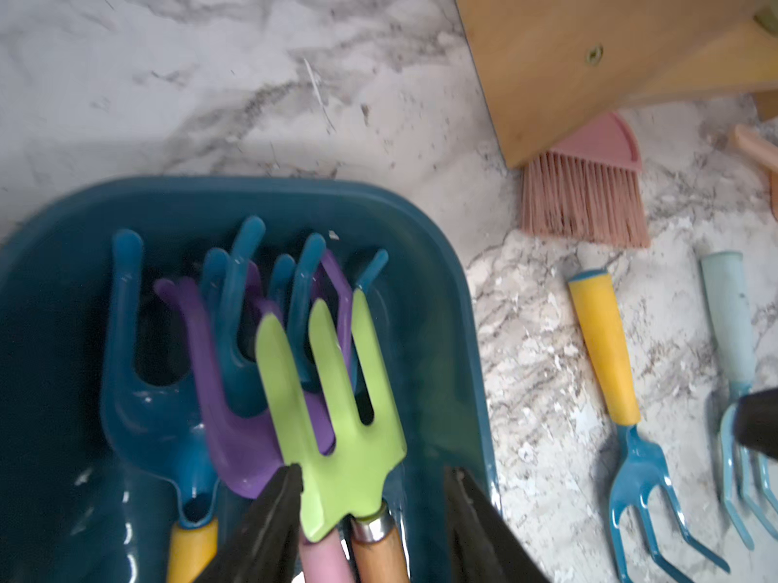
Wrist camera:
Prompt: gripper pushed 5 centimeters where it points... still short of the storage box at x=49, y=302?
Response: no

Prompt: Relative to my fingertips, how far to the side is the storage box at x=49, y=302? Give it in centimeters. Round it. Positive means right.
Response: -11

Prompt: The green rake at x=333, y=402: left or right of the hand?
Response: left

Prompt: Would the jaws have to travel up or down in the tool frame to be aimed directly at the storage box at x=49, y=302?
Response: up

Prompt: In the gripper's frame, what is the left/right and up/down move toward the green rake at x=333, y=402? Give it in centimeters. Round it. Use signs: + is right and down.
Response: [-2, 2]

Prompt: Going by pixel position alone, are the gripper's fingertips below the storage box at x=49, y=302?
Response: yes

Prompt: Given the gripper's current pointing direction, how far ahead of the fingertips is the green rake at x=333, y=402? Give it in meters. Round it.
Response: 0.05

